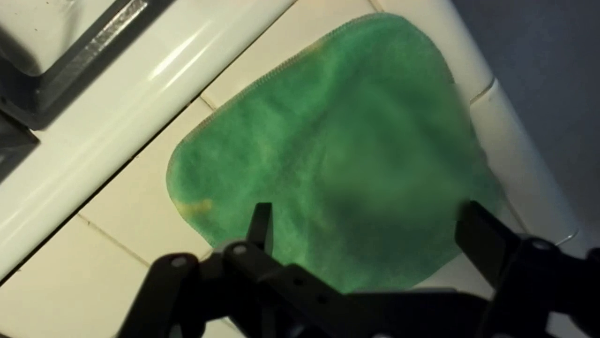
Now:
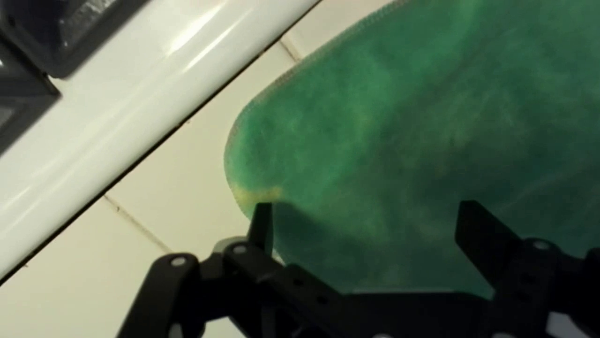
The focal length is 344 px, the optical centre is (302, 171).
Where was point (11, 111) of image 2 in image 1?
[3, 156]
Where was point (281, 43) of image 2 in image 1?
[201, 98]
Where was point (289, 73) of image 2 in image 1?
[208, 119]
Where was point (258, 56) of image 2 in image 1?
[186, 106]
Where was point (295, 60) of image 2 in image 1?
[212, 109]
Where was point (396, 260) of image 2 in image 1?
[304, 248]
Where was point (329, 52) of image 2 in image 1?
[235, 103]
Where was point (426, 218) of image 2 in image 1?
[322, 216]
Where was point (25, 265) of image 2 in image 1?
[18, 270]
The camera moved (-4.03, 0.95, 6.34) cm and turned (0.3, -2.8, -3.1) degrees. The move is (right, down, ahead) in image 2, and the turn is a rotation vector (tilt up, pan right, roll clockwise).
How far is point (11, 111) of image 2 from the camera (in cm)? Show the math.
Same point in image 1: (3, 156)
Lens distortion: small
Without the rotation = (3, 156) rotated by (-0.3, 2.8, 3.1) degrees = (33, 143)
Shift in y = 143 - 111 = 32 px
Pixels from centre = 143 - 171 = -28 px
Depth = (focal length · move down - pixels from centre · move ahead) / shift = (344 · 0.95 - (-28) · 6.34) / 32 = (326.8 - (-177.52)) / 32 = 504.32 / 32 = 15.8 cm
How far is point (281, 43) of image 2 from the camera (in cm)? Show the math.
Same point in image 1: (201, 98)
Lens distortion: small
Without the rotation = (201, 98) rotated by (-0.3, 2.8, 3.1) degrees = (223, 96)
Shift in x = 223 - 281 = -58 px
Pixels from centre = 223 - 302 = -79 px
Depth = (focal length · move right - pixels from centre · move ahead) / shift = (344 · (-4.03) - (-79) · 6.34) / (-58) = (-1386.32 - (-500.86)) / (-58) = -885.46 / (-58) = 15.3 cm
